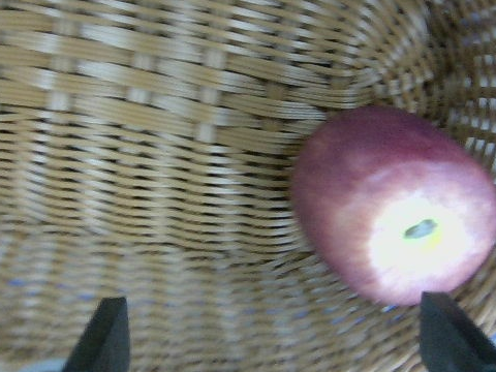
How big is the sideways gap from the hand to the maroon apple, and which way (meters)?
Right 0.046 m.
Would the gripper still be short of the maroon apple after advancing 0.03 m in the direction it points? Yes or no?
No.
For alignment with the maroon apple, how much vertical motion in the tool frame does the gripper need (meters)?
Up 0.029 m.
